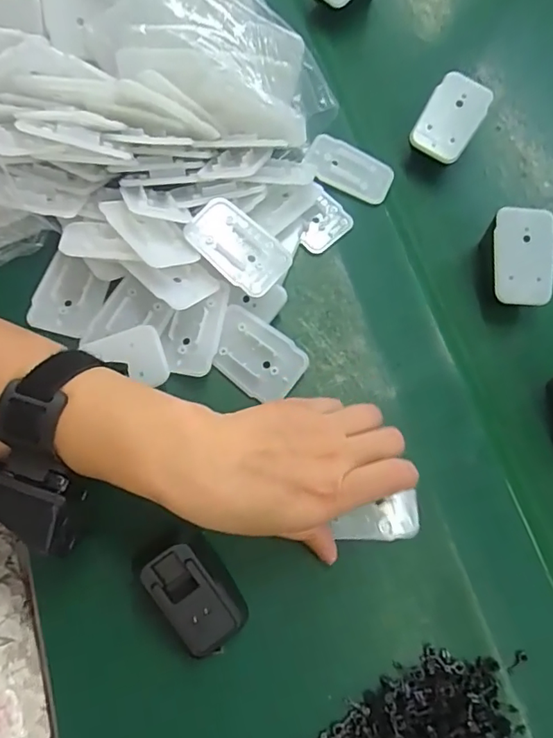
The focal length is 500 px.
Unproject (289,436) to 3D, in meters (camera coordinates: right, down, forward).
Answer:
(0.007, 0.035, 0.263)

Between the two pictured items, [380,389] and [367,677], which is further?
[380,389]

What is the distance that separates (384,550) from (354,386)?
106 millimetres

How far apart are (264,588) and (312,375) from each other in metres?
0.137

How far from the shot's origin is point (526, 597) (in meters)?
0.319

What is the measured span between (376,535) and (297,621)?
0.070 metres

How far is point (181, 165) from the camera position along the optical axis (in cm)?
35.7

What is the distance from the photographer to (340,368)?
1.138ft

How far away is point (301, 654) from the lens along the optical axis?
29.6 cm

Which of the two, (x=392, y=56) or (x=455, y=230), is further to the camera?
(x=392, y=56)

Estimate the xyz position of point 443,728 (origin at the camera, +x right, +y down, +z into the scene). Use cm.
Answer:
(9.2, 19.8, 27.8)

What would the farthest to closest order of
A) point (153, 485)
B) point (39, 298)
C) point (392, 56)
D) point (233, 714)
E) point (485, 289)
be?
point (392, 56), point (485, 289), point (39, 298), point (233, 714), point (153, 485)

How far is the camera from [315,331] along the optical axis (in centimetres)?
35.2

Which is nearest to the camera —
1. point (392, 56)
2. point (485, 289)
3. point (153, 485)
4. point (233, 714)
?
point (153, 485)

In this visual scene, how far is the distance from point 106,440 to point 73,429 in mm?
20

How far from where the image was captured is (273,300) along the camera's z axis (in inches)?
13.42

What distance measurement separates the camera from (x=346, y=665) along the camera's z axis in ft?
0.963

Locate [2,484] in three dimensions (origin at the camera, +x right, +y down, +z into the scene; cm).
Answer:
(-14.4, 6.0, 26.4)

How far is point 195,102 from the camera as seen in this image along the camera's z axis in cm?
33.8

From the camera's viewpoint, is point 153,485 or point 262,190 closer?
point 153,485

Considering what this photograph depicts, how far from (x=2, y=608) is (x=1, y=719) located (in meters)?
0.059

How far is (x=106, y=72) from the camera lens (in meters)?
0.340

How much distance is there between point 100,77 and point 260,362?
216mm
